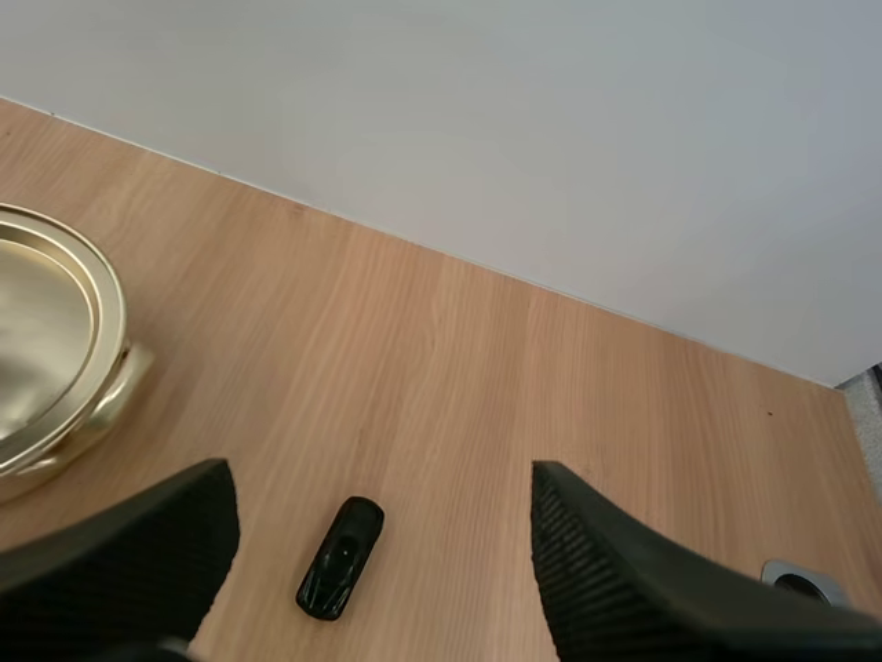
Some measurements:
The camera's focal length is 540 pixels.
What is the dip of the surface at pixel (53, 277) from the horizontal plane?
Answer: 7 degrees.
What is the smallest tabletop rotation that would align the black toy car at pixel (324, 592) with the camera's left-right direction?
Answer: 67 degrees.
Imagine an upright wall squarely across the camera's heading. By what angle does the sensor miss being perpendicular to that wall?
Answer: 37 degrees.
